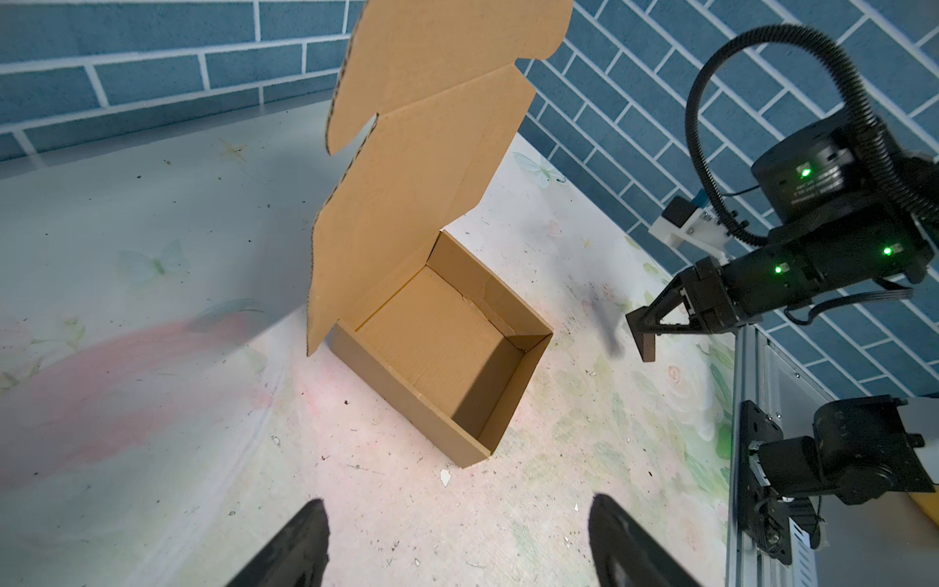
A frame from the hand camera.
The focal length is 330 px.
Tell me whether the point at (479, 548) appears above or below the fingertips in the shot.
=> The point at (479, 548) appears below the fingertips in the shot.
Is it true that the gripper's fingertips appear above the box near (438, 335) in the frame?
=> No.
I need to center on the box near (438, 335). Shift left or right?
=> Confirmed: left.
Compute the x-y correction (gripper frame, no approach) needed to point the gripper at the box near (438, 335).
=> It's 2.1 centimeters to the left and 8.3 centimeters down.
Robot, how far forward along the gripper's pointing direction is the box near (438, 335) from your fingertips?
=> It's 23.0 centimeters.
